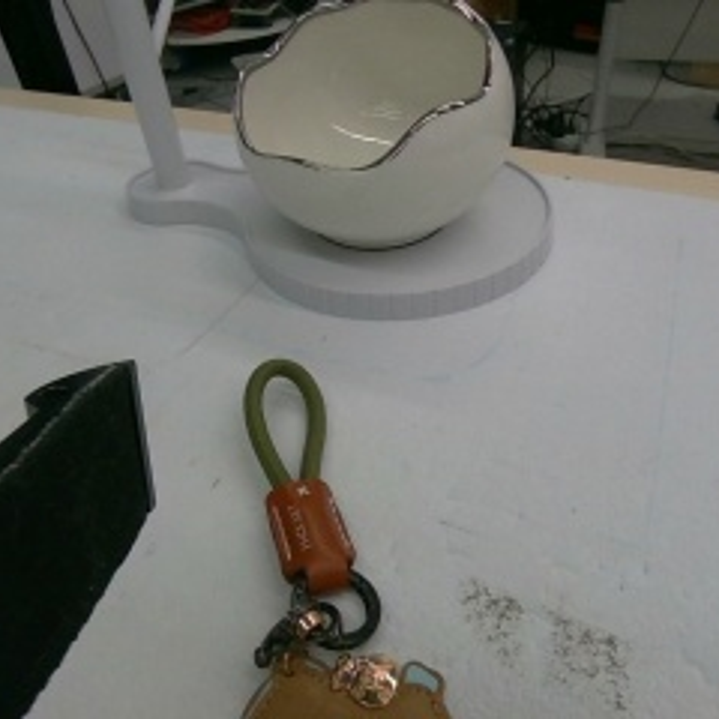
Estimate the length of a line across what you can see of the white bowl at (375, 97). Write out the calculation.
Real size ≈ 12.7 cm
Edge pixels: (238, 124), (510, 124)
Size in the image = 510 - 238 = 272 px
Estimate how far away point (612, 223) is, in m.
0.363
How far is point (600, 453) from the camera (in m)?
0.239
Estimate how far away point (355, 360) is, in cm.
28.4
